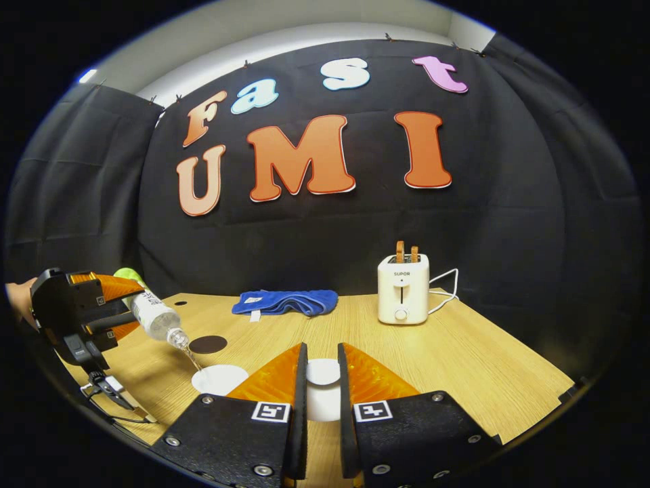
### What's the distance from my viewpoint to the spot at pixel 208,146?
73.5cm from the camera.

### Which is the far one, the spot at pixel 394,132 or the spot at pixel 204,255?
The spot at pixel 204,255, it's more distant.

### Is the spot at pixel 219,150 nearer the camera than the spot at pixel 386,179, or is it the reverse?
It looks like the spot at pixel 386,179 is nearer.

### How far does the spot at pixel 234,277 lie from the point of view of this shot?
It's about 74.8cm away.

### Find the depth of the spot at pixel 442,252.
The spot at pixel 442,252 sits about 57.3cm away.

